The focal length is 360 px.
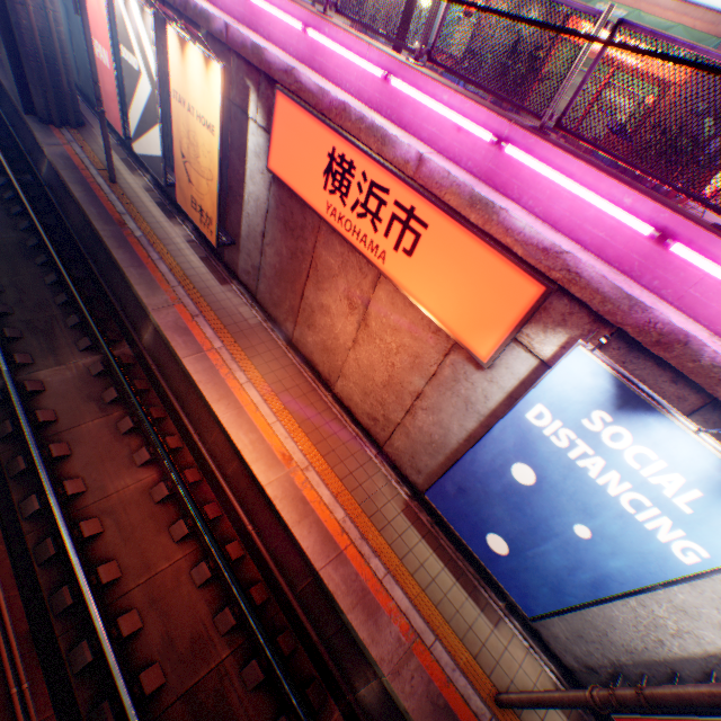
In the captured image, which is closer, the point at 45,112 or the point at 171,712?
the point at 171,712

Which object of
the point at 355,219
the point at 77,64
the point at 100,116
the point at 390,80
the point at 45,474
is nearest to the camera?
the point at 390,80

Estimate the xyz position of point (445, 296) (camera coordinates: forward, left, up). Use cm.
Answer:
(597, -141, 105)

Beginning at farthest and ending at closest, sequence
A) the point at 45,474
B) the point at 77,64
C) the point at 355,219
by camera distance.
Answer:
the point at 77,64 → the point at 45,474 → the point at 355,219

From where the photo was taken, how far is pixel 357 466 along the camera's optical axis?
8672 millimetres

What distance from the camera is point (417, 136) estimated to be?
5926 millimetres

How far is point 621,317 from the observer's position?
423 centimetres

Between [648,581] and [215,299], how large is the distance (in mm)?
11338

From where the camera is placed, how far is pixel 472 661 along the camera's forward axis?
6.70m

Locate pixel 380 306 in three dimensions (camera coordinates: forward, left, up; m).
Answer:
(7.38, -0.40, 1.09)

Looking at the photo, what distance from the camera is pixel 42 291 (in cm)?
1080

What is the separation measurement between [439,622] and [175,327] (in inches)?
368

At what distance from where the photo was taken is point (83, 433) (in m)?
8.49

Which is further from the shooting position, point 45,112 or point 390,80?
point 45,112

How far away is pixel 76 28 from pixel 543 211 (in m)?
21.4

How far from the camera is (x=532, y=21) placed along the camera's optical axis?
2.92 meters

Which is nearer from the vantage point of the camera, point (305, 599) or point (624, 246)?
point (624, 246)

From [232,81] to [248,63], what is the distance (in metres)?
0.83

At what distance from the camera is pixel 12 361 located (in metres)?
8.96

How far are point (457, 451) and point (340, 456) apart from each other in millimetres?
2948

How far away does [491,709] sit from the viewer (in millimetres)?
6309

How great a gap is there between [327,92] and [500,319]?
4966mm

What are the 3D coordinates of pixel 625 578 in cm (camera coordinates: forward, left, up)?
(473, -348, -286)
